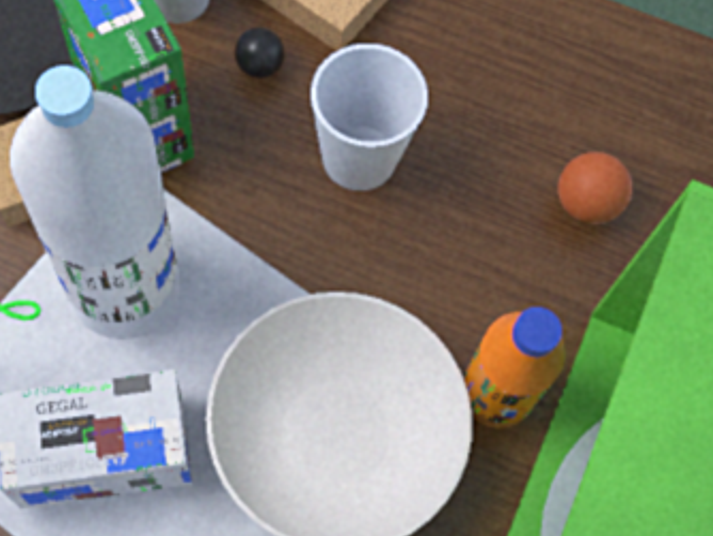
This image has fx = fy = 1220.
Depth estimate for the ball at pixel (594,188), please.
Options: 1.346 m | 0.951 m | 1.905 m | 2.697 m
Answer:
0.951 m
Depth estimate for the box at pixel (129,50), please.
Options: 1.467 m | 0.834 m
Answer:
0.834 m
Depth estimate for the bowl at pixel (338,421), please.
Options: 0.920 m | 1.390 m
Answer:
0.920 m
